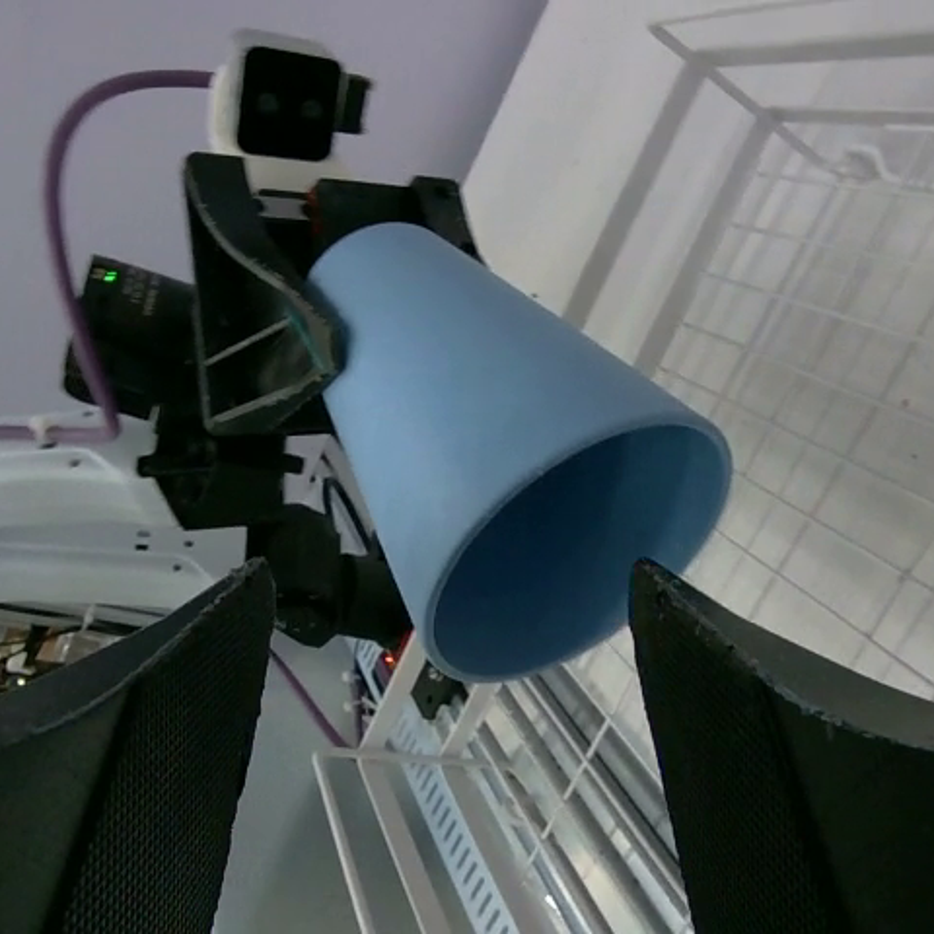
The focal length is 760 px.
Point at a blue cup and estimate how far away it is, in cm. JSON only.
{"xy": [522, 462], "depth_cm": 14.8}
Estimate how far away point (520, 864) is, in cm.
43.6
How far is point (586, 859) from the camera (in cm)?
40.1
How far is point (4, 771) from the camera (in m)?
0.060
